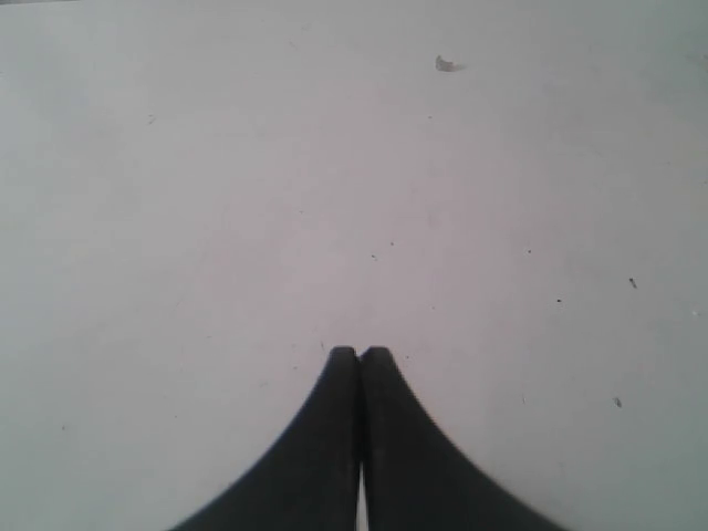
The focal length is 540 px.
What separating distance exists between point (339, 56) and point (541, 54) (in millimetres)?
183

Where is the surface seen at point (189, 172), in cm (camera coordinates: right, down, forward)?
(-12.2, -5.2, 41.0)

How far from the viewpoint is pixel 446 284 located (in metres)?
0.304

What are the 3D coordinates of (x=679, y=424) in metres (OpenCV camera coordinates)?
(0.140, 0.078, 0.235)

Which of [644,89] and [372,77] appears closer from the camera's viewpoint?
[644,89]

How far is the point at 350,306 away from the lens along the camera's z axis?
29.9cm

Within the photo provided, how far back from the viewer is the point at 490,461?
23.1 cm

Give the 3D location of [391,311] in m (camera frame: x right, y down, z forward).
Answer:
(0.021, 0.038, 0.294)

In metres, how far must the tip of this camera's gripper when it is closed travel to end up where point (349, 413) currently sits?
0.032

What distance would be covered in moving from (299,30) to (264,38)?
3.7 centimetres

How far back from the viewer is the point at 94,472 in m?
0.248

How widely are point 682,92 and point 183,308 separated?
389 mm

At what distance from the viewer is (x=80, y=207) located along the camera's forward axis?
391 millimetres

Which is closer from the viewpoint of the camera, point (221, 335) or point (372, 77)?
point (221, 335)

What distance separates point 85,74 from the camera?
54.7cm

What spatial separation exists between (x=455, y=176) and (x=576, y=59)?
19.0 cm

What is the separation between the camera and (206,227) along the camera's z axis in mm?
361

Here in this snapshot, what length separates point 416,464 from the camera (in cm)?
7.4

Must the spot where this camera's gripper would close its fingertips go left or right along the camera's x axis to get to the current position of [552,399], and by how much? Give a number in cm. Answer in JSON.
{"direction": "right", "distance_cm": 8.9}

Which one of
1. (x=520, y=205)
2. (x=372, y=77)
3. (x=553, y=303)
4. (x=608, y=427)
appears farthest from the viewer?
(x=372, y=77)

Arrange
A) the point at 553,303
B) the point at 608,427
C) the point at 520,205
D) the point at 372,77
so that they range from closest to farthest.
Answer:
1. the point at 608,427
2. the point at 553,303
3. the point at 520,205
4. the point at 372,77

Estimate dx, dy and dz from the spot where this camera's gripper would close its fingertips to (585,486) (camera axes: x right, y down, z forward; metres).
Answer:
(0.092, 0.066, 0.100)

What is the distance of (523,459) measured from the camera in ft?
0.755

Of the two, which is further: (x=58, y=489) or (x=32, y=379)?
(x=32, y=379)

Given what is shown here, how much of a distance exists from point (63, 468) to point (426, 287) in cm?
19.7

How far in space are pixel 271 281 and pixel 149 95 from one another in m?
0.278

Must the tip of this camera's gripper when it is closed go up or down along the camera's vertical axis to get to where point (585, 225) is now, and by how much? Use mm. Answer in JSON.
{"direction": "up", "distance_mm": 41}
